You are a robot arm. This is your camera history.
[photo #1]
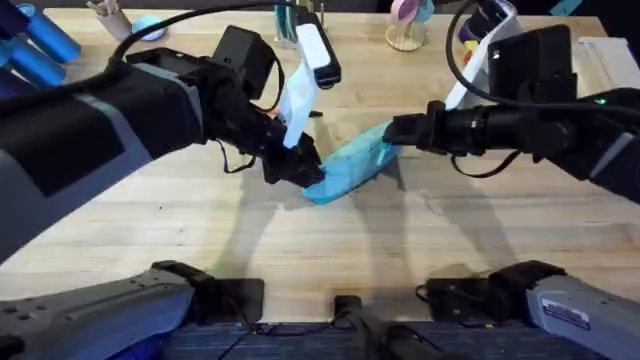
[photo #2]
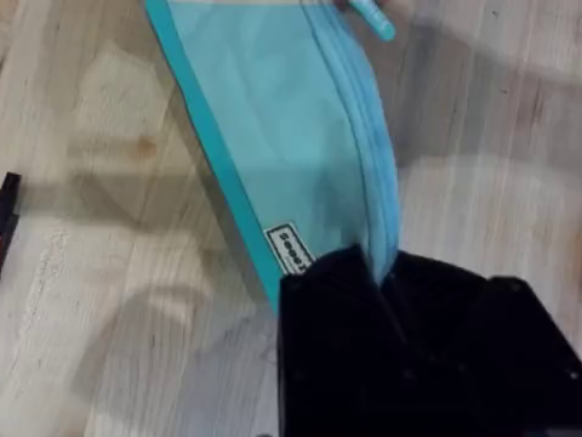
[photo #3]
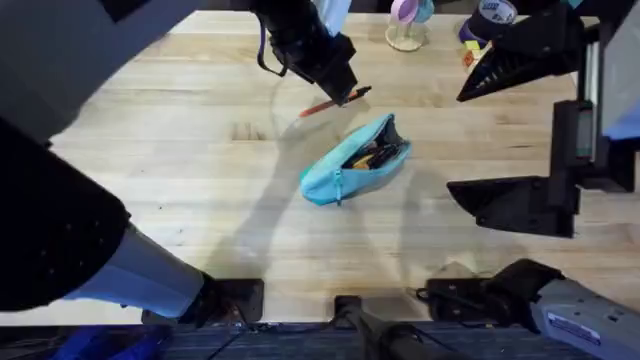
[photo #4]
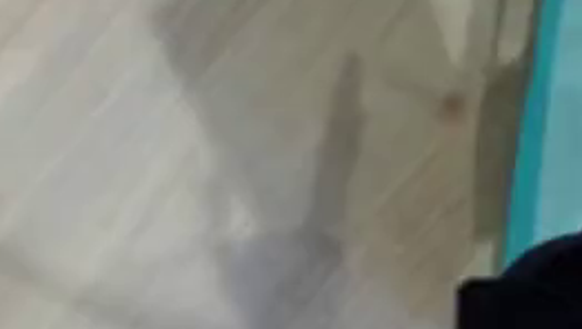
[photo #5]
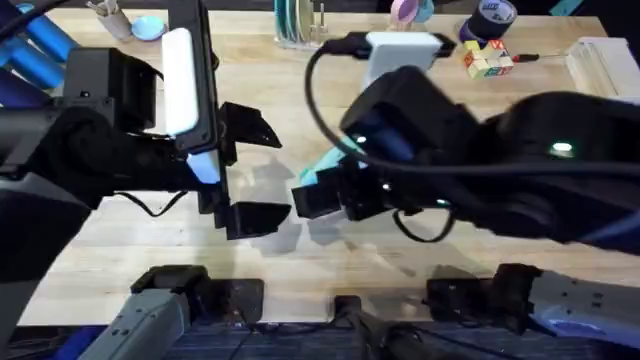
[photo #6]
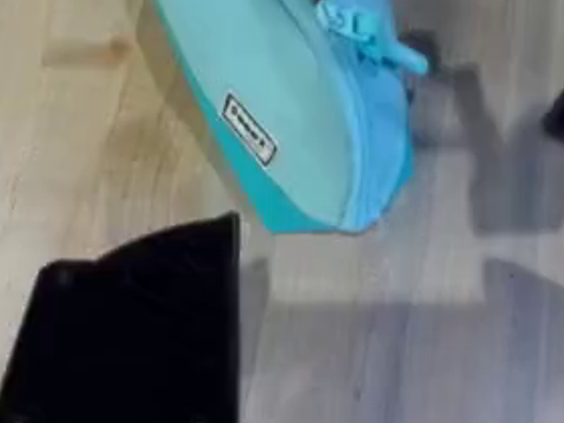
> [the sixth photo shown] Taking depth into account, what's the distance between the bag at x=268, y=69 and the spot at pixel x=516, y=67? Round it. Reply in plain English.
The bag at x=268, y=69 and the spot at pixel x=516, y=67 sit about 13 cm from each other.
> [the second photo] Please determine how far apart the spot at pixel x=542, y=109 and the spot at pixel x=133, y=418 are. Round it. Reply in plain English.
The distance of the spot at pixel x=542, y=109 from the spot at pixel x=133, y=418 is about 34 cm.
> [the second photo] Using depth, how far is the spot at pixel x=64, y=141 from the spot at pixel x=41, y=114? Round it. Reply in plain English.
A string stretched from the spot at pixel x=64, y=141 to the spot at pixel x=41, y=114 would measure 2 cm.
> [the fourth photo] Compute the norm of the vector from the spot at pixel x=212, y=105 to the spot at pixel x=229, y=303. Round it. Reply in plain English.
The distance from the spot at pixel x=212, y=105 to the spot at pixel x=229, y=303 is 8 cm.
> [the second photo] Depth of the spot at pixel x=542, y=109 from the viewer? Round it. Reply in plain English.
Measured from the camera, the spot at pixel x=542, y=109 is 32 cm away.
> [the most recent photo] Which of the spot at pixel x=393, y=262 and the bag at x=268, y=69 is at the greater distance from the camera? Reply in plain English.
Comparing the bag at x=268, y=69 and the spot at pixel x=393, y=262, the more distant object is the spot at pixel x=393, y=262.
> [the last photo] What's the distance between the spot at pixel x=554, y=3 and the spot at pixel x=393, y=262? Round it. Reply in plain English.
In the real scene, the spot at pixel x=554, y=3 and the spot at pixel x=393, y=262 are separated by 15 cm, point to point.
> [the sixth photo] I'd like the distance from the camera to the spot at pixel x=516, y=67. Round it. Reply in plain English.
Measured from the camera, the spot at pixel x=516, y=67 is 36 cm away.
